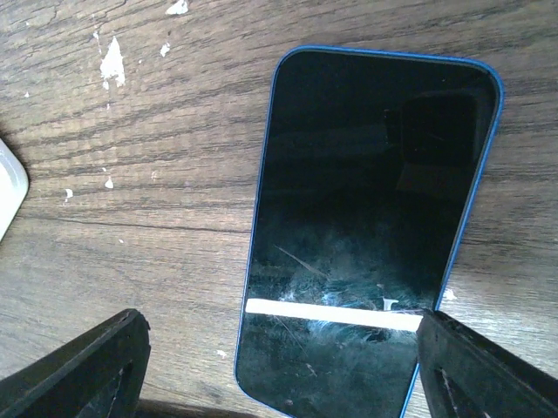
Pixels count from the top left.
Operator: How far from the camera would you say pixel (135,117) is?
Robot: ~0.156 m
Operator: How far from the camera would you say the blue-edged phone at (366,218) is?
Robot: ~0.115 m
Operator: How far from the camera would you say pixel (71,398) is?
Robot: ~0.061 m
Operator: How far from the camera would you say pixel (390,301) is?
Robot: ~0.118 m
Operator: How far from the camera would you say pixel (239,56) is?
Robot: ~0.129 m
